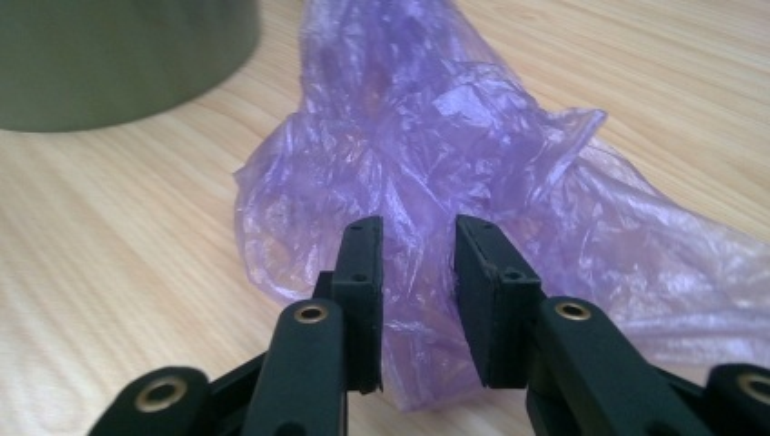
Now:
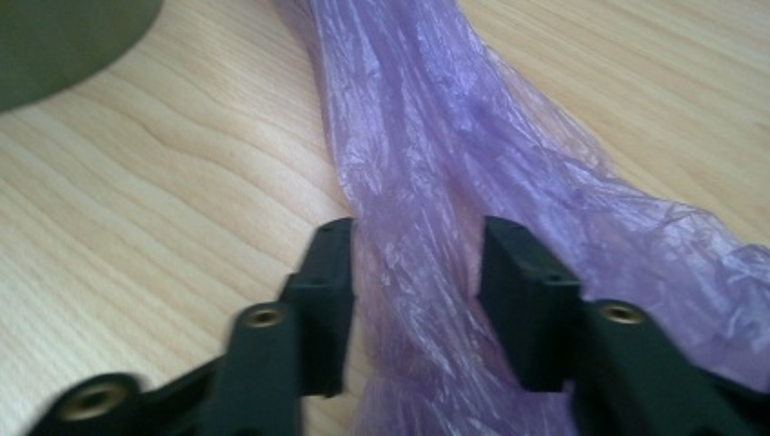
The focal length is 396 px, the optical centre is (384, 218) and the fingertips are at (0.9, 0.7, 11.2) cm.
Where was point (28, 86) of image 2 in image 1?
[165, 97]
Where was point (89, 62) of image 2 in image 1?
[207, 80]
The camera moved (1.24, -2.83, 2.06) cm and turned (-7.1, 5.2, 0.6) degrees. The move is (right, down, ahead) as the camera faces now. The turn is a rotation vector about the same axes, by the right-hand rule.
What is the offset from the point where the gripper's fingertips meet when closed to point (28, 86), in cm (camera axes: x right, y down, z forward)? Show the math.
Same point in image 1: (165, 97)
Lens distortion: small
With the camera's turn undone = (165, 97) rotated by (7.1, -5.2, -0.6) degrees = (101, 35)
Disparity in x = 101 - 28 = 73 px
Pixels from centre = 101 - 384 = -283 px
Depth = (focal length * move right - pixels from centre * move ahead) / disparity = (396 * 1.24 - (-283) * 2.06) / 73 = (491.04 - (-582.98)) / 73 = 1074.02 / 73 = 14.7 cm
Right of the camera = (x - centre x) * depth / focal length = (28 - 384) * 14.7 / 396 = -13.2 cm
Down from the camera = (y - centre y) * depth / focal length = (86 - 218) * 14.7 / 396 = -4.9 cm
Offset = (right, down, depth) - fingertips = (-13.2, -4.9, 14.7) - (0.9, 0.7, 11.2) = (-14.1, -5.6, 3.5) cm
Between the fingers? no
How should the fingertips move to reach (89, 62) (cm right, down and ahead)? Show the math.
Same point in image 1: (207, 80)
Lens distortion: small
With the camera's turn undone = (207, 80) rotated by (7.1, -5.2, -0.6) degrees = (149, 16)
Disparity in x = 149 - 89 = 60 px
Pixels from centre = 149 - 384 = -235 px
Depth = (focal length * move right - pixels from centre * move ahead) / disparity = (396 * 1.24 - (-235) * 2.06) / 60 = (491.04 - (-484.1)) / 60 = 975.14 / 60 = 16.3 cm
Right of the camera = (x - centre x) * depth / focal length = (89 - 384) * 16.3 / 396 = -12.1 cm
Down from the camera = (y - centre y) * depth / focal length = (62 - 218) * 16.3 / 396 = -6.4 cm
Offset = (right, down, depth) - fingertips = (-12.1, -6.4, 16.3) - (0.9, 0.7, 11.2) = (-13.0, -7.1, 5.1) cm
Between the fingers? no
